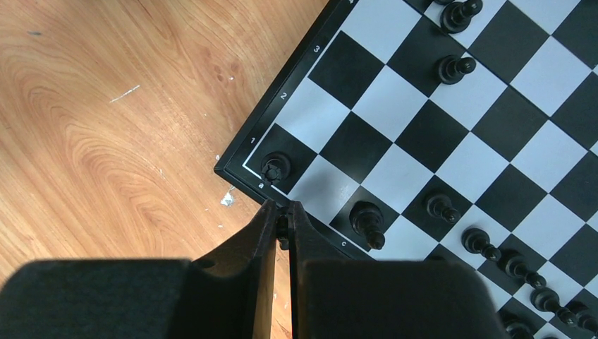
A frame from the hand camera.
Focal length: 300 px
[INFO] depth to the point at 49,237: 0.213 metres
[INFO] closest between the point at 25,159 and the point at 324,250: the point at 324,250
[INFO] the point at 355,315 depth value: 0.030 metres
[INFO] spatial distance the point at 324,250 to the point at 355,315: 0.055 metres
